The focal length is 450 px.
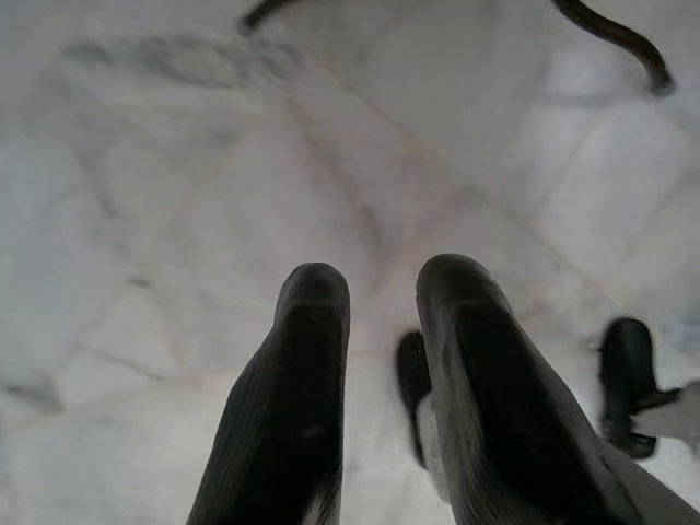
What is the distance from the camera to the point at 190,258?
69.5 cm

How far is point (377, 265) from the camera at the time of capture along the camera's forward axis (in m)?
0.671

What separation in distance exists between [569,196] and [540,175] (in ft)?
0.172

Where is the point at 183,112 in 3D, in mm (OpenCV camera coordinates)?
(-300, -263, 780)

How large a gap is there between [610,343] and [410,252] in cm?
32.2

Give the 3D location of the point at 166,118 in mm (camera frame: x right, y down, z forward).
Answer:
(-335, -256, 793)

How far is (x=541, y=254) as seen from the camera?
66.4cm

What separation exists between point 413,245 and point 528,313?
0.649 feet

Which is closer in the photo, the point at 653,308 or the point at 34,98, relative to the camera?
the point at 653,308

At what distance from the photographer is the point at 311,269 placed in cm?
10.4

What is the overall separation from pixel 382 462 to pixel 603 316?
1.287ft

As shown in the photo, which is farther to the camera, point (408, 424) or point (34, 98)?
point (34, 98)

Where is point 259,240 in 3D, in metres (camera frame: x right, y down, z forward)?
(-0.144, -0.033, 0.683)

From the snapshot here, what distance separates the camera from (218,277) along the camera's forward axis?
26.86 inches

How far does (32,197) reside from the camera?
831 millimetres

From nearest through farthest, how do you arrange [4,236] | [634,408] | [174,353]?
[634,408]
[174,353]
[4,236]

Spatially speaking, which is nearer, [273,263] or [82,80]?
[273,263]

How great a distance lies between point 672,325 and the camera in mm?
652

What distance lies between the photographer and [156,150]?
2.582 ft

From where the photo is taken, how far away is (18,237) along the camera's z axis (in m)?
0.811

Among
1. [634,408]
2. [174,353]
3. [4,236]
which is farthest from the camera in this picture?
[4,236]

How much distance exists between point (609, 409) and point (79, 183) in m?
0.966

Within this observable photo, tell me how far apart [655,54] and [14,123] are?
3.619ft
